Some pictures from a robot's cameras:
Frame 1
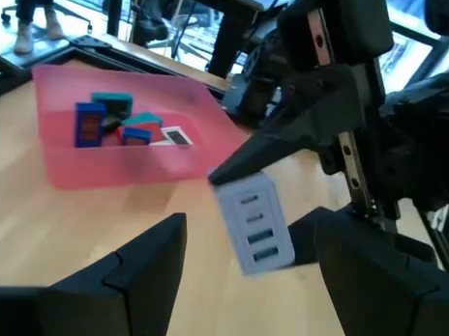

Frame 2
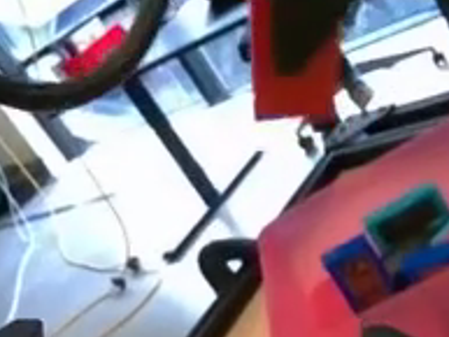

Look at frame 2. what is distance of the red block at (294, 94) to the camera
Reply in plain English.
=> The camera is separated from the red block at (294, 94) by 30.8 cm.
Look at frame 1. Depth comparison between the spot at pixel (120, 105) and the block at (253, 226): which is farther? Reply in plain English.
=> Of the pair the spot at pixel (120, 105) and the block at (253, 226), the one farther out is the spot at pixel (120, 105).
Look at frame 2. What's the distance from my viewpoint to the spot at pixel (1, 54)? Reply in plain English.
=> Looking through the camera, the spot at pixel (1, 54) is about 519.0 cm away.
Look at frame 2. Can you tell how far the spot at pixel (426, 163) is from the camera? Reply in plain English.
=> The depth at the spot at pixel (426, 163) is 60.7 cm.
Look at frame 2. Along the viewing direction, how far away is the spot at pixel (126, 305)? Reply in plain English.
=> The distance between the lens and the spot at pixel (126, 305) is 291.6 cm.
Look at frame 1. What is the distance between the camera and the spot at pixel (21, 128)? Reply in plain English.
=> The photo places the spot at pixel (21, 128) at a depth of 41.4 cm.
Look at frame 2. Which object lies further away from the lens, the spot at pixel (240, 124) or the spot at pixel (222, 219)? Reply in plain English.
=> Given the spot at pixel (240, 124) and the spot at pixel (222, 219), the farther one from the lens is the spot at pixel (240, 124).
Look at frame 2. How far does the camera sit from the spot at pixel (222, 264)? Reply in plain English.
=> The distance from the camera to the spot at pixel (222, 264) is 72.5 cm.
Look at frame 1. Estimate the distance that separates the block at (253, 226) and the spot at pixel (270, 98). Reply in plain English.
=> Measured point to point, the block at (253, 226) and the spot at pixel (270, 98) are 48.0 cm apart.
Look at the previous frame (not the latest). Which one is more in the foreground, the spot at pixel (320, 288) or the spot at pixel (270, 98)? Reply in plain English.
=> Depth-wise, of the spot at pixel (320, 288) and the spot at pixel (270, 98), the nearer is the spot at pixel (320, 288).
